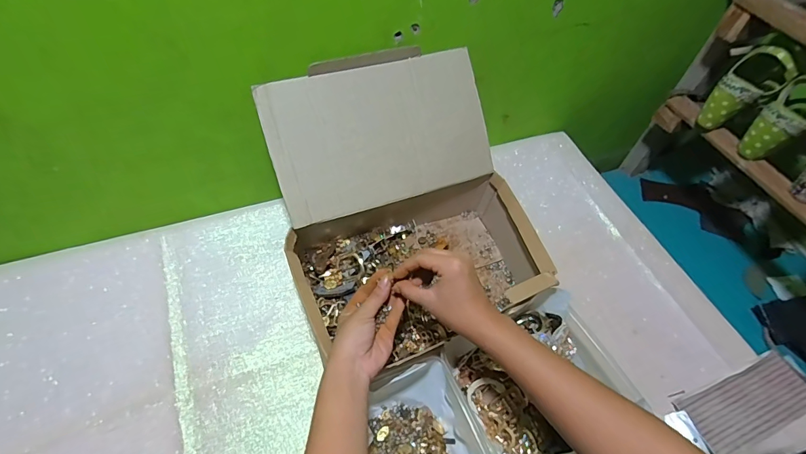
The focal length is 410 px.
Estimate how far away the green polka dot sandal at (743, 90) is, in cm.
67.4
